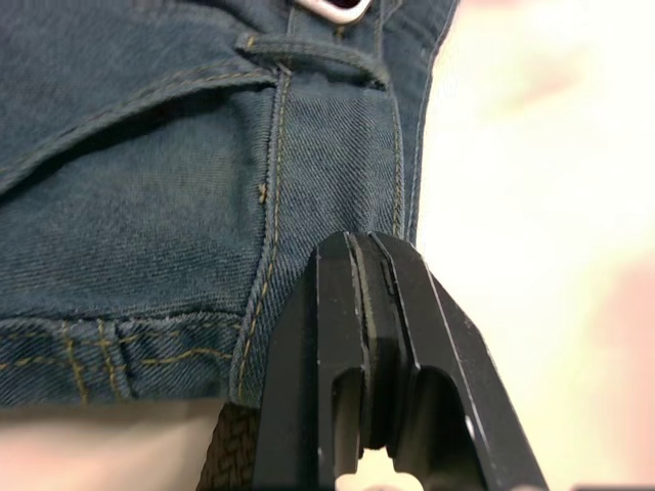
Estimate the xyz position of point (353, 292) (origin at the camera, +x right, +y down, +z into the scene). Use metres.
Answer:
(0.005, 0.008, 0.067)

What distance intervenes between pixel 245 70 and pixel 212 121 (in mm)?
18

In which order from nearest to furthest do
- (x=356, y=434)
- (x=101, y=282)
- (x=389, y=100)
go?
(x=356, y=434) → (x=101, y=282) → (x=389, y=100)

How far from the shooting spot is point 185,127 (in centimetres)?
11.2

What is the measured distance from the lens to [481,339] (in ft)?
0.210

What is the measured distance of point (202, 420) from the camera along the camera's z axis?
10.6 cm

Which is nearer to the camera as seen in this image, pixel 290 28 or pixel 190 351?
pixel 190 351

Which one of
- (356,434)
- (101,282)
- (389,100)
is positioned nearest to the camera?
(356,434)

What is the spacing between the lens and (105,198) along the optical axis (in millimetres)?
95

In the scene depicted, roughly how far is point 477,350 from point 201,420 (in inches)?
3.06

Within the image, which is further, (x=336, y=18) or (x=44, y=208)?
(x=336, y=18)

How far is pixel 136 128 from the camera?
10.7 cm

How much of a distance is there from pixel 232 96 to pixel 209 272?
5.3 cm

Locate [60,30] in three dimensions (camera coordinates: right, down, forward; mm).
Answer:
(-74, -60, 111)

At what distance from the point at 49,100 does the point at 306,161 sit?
6.7cm

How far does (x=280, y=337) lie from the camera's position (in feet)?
0.203

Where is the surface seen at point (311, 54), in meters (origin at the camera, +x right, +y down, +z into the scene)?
(-0.004, -0.058, 0.123)

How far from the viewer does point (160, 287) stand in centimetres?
8.9

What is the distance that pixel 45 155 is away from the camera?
0.094 m

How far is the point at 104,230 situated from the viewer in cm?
9.0

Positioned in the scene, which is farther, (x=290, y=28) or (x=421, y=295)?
(x=290, y=28)

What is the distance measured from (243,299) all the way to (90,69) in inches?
3.09

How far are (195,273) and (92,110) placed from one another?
0.053m
